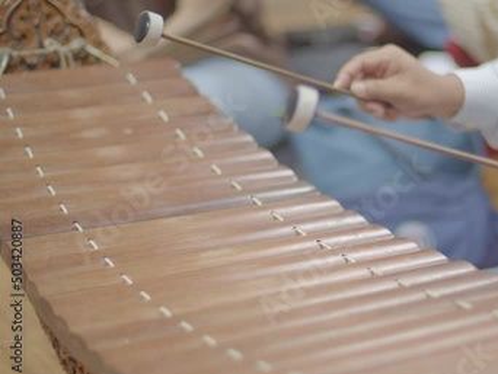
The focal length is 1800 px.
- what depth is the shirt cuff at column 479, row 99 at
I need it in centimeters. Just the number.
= 219.6
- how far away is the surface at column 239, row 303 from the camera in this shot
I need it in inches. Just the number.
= 67.3
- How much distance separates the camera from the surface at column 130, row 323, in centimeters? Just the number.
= 168.1
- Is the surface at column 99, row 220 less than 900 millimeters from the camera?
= No
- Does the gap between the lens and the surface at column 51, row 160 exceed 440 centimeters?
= No
